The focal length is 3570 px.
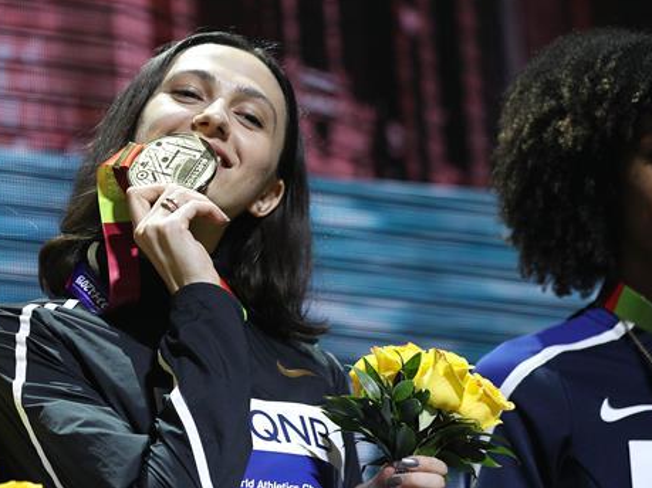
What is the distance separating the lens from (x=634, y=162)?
825cm

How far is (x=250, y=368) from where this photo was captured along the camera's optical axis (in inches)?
260

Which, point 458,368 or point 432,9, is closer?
point 458,368

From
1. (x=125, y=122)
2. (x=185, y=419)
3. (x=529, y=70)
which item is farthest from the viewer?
(x=529, y=70)

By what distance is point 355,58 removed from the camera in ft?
31.0

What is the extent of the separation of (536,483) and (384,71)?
2.36 m

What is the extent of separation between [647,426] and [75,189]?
4.34 ft

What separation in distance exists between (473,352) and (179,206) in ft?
9.60

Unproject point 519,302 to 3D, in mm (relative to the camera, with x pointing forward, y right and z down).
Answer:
(9591, 517, 158)

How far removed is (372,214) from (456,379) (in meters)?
2.92

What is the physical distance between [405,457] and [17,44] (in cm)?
263

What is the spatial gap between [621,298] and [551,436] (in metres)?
0.61

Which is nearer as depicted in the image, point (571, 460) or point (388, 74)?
point (571, 460)

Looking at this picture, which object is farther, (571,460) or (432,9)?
(432,9)

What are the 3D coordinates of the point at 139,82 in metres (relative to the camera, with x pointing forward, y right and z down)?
(7.41, -0.39, -0.33)

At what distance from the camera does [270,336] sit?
278 inches

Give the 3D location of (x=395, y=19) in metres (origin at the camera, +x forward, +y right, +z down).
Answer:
(9.66, 0.19, -0.61)

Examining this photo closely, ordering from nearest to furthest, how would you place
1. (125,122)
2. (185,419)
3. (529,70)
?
(185,419), (125,122), (529,70)

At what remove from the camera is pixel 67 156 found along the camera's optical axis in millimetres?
8610

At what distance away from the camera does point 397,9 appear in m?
9.69

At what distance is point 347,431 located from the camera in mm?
6480

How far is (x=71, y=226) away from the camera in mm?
6980

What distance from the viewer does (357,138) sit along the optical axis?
30.6 feet
